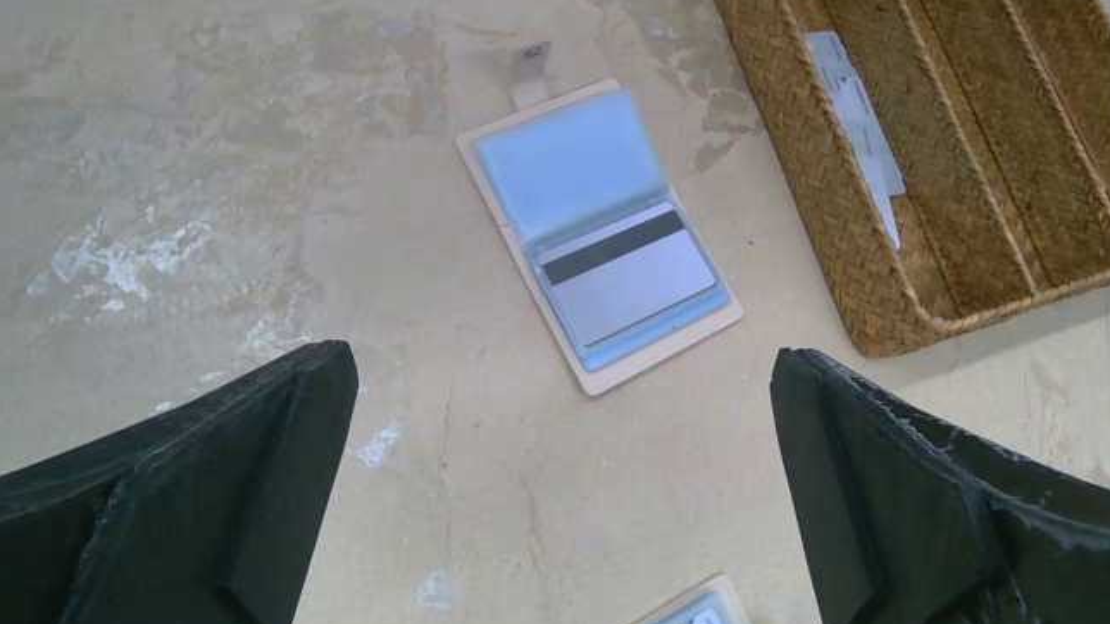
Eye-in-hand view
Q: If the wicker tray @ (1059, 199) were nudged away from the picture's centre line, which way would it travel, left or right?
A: right
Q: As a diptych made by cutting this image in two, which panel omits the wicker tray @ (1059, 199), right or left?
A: left
